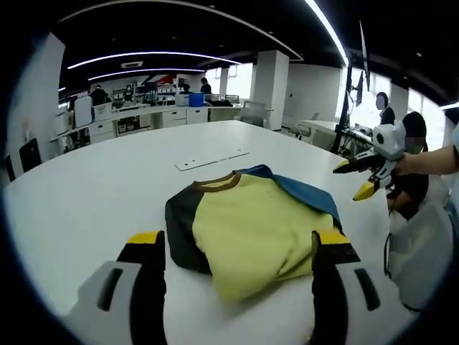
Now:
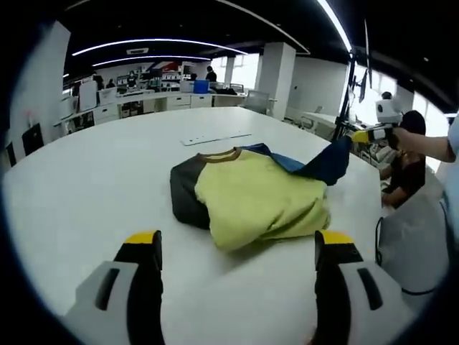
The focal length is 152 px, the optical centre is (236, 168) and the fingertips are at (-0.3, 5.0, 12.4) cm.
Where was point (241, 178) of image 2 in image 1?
[242, 210]
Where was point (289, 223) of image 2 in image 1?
[297, 264]
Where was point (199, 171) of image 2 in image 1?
[196, 204]
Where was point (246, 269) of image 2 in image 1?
[252, 314]
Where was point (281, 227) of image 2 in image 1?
[289, 270]
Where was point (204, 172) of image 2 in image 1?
[202, 205]
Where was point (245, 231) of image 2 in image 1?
[251, 278]
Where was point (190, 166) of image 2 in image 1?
[186, 198]
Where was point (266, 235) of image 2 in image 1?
[273, 280]
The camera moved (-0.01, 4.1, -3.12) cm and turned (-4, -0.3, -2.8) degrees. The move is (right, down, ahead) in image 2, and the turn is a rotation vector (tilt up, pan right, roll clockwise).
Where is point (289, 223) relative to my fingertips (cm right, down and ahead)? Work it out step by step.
In image 1: (297, 264)
Lens distortion: too large to triangulate
Depth by eye ~ 20.8 cm
Right of the camera ~ 8.0 cm
Down from the camera ~ 8.2 cm
Offset = (right, down, depth) - fingertips = (8.0, 8.2, 20.8) - (-0.3, 5.0, 12.4) = (8.3, 3.2, 8.4) cm
Is that point where the fingertips would close? no
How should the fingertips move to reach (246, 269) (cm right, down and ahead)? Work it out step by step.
In image 1: (252, 314)
Lens distortion: too large to triangulate
Depth by eye ~ 16.4 cm
Right of the camera ~ 1.3 cm
Down from the camera ~ 12.9 cm
Offset = (right, down, depth) - fingertips = (1.3, 12.9, 16.4) - (-0.3, 5.0, 12.4) = (1.6, 7.9, 4.0) cm
Is that point where the fingertips would close? no
